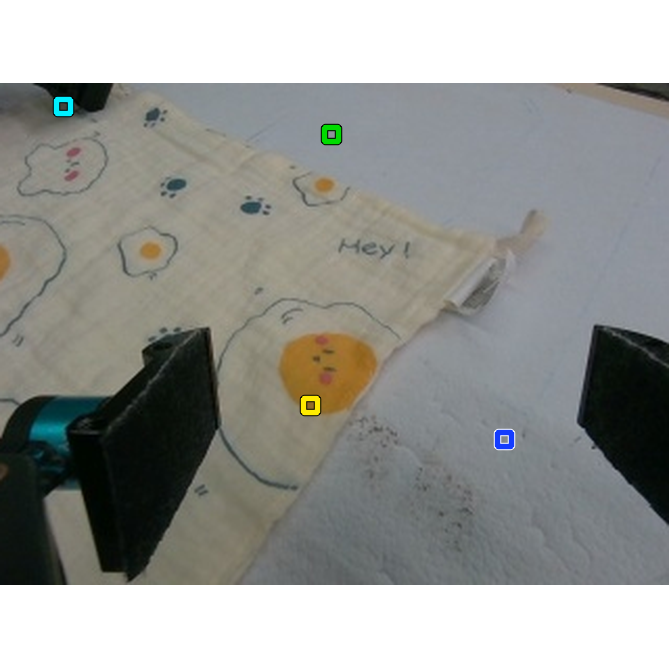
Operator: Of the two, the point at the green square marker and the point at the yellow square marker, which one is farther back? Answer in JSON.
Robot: {"estimate": "point at the green square marker"}
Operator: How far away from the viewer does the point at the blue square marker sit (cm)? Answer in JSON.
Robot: {"estimate_cm": 15.0}
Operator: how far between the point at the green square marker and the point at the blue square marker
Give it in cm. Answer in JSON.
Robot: {"estimate_cm": 20.6}
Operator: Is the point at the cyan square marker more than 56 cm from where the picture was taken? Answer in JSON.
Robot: {"estimate": false}
